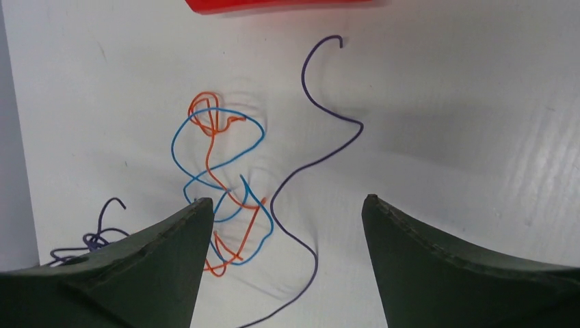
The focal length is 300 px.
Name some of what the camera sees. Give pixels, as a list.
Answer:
- purple strand (321, 160)

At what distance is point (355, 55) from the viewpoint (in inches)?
6.80

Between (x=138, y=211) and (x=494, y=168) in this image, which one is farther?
(x=138, y=211)

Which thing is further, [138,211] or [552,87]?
[138,211]

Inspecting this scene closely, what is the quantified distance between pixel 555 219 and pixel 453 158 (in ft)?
0.168

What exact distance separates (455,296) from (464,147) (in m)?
0.107

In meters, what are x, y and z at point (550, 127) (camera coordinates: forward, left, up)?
(0.133, -0.118, 0.018)

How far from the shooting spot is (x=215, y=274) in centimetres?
27.3

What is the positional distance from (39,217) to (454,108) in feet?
2.018

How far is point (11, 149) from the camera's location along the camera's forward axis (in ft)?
1.600

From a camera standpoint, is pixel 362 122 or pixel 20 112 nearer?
pixel 362 122

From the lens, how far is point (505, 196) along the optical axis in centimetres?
14.6

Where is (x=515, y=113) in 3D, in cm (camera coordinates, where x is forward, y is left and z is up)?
(13.8, -10.6, 2.5)

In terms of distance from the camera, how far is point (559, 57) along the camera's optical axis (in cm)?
12.7

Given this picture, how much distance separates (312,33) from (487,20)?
93 mm

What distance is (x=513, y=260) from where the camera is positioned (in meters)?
0.071

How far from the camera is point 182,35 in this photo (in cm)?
24.3

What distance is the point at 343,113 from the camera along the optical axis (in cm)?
18.3
